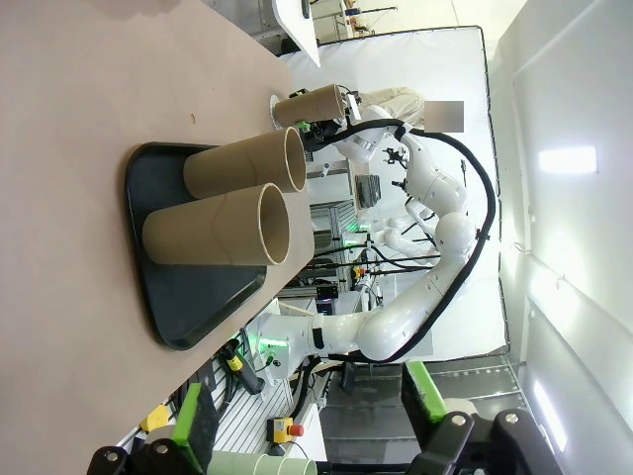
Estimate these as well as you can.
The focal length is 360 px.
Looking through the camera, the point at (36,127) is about 0.24 m away.
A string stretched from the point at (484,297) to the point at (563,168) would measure 1.62 m.
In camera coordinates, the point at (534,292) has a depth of 3.40 m.
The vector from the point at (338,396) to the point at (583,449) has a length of 2.72 m.
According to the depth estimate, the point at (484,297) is 3.55 m from the camera.
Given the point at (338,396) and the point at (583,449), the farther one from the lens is the point at (338,396).
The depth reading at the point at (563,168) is 2.56 m.
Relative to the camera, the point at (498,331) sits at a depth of 3.59 m.
